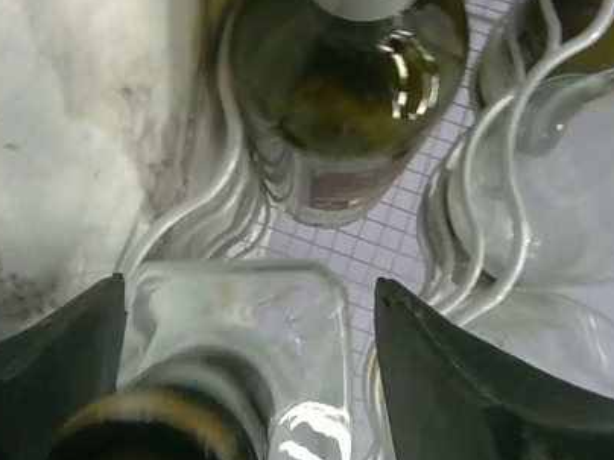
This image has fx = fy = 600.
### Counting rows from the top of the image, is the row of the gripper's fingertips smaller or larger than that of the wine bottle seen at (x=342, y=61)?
The row number is larger for the gripper's fingertips.

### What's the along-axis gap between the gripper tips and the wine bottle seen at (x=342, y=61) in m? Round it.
0.05 meters in the pointing direction.

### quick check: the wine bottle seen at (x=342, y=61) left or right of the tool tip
Right, I think.

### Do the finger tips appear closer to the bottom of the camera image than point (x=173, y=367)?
No.

